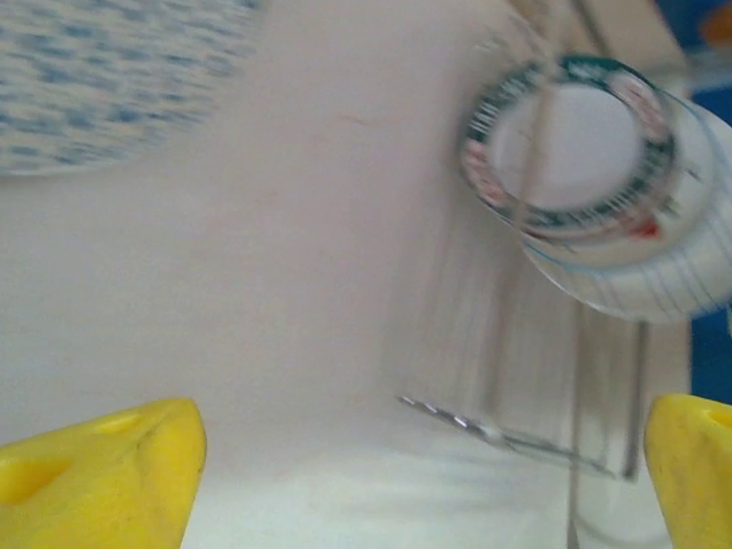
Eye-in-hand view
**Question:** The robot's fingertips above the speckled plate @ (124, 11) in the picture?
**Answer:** No.

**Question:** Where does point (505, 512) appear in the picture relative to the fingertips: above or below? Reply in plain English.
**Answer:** Point (505, 512) appears below the fingertips in the picture.

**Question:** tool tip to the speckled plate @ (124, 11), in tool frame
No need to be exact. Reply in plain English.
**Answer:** It's 143mm left, 57mm up and 202mm forward.

